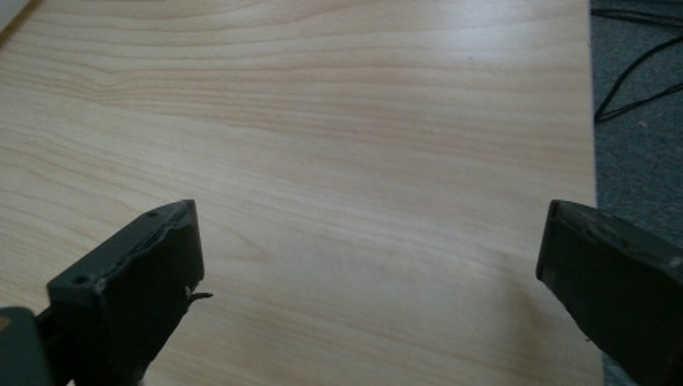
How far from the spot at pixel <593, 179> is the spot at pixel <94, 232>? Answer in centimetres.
17.8cm
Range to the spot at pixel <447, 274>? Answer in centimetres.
Estimated at 10.8cm.
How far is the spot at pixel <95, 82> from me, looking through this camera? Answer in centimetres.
Its depth is about 16.5cm.
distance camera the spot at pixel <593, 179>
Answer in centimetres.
The camera is 11.7cm from the spot at pixel <593, 179>.
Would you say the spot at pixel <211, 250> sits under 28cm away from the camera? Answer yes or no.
yes
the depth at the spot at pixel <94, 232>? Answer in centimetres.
Around 12.9cm.
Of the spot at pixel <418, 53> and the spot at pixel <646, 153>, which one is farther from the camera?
It's the spot at pixel <646, 153>.
